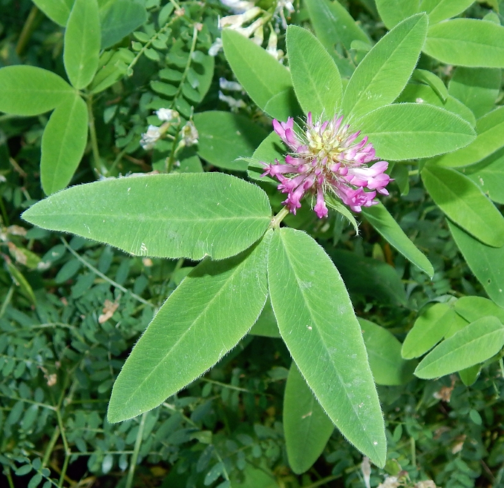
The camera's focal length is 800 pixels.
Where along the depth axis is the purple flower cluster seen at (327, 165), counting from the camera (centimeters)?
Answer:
18.8cm.
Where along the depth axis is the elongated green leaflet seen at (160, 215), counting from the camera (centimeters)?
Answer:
18.0cm.
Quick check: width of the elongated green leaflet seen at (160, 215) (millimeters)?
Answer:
19mm.
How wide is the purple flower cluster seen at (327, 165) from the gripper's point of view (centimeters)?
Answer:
3.0cm.
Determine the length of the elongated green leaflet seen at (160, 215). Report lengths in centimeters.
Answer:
5.6cm.
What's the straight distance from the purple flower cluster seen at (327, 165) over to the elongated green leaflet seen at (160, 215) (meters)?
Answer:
0.041m.
